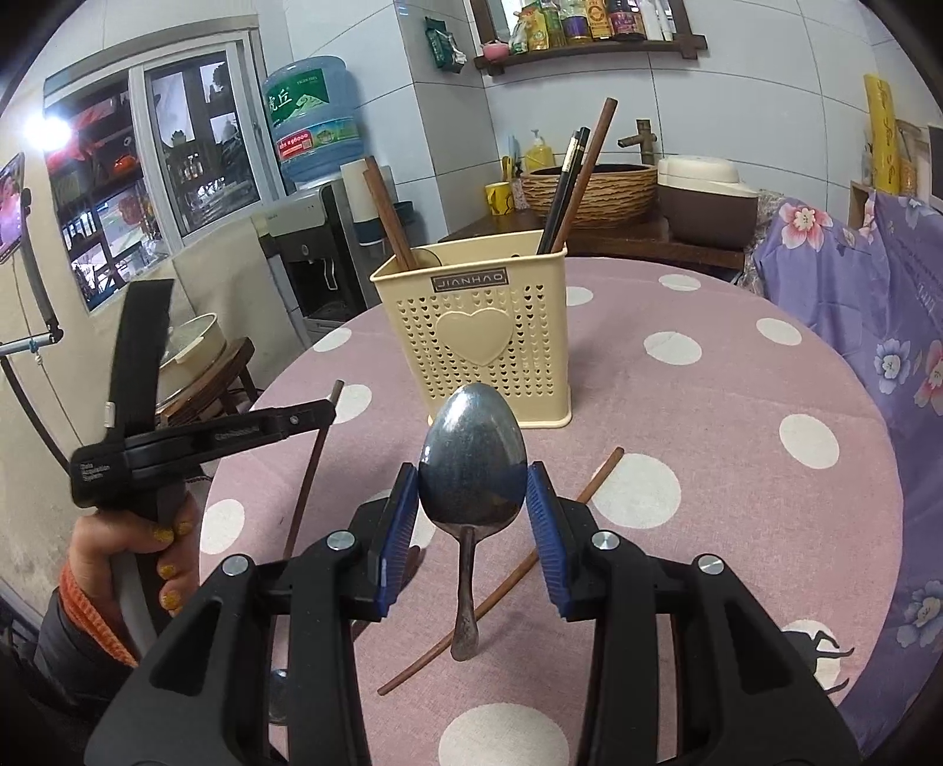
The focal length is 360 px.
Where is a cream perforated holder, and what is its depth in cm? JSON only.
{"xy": [478, 336], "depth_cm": 26.6}
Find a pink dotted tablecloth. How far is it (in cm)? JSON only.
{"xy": [737, 501], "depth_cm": 20.3}
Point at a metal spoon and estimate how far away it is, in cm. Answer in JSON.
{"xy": [472, 466], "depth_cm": 11.2}
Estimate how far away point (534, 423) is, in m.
0.31
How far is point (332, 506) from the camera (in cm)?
28.2
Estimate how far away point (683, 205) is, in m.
0.58
